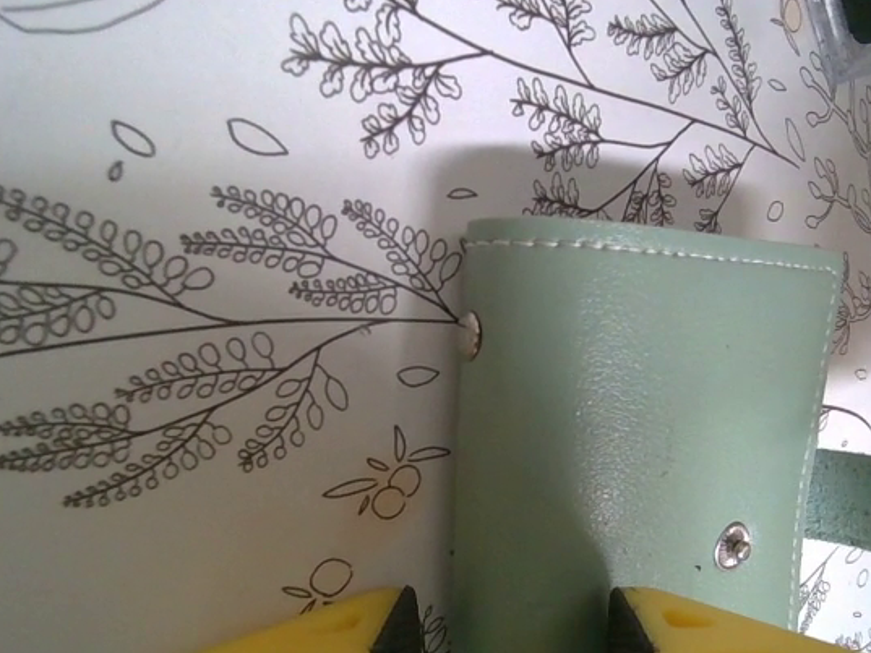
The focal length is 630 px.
Wrist image vertical direction from the gripper axis for the sage-green card holder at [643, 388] - Up.
